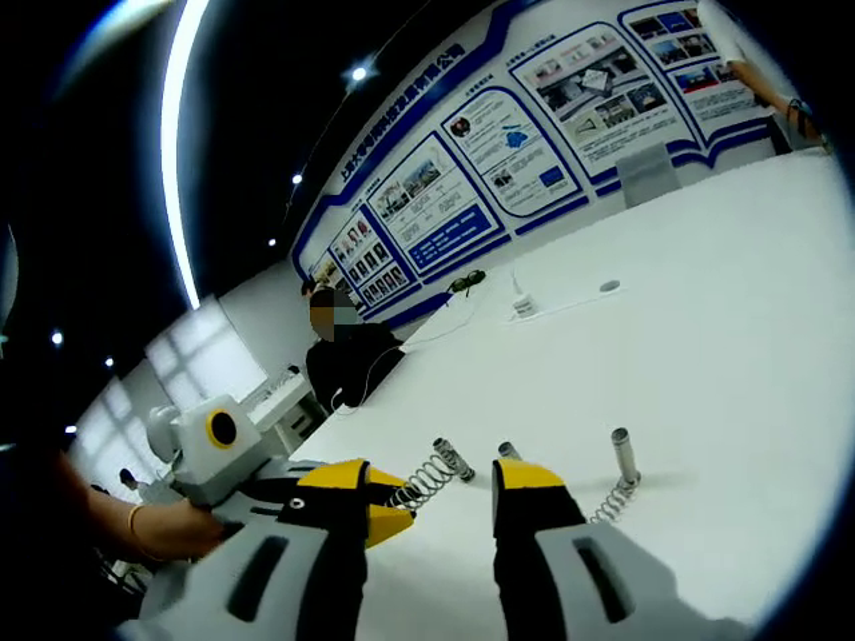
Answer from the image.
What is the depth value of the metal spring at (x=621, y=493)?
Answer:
137 millimetres
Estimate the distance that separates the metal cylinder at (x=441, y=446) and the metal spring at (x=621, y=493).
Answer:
163 millimetres
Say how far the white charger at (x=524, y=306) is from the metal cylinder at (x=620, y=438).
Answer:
401 millimetres
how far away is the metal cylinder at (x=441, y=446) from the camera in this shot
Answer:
243 millimetres
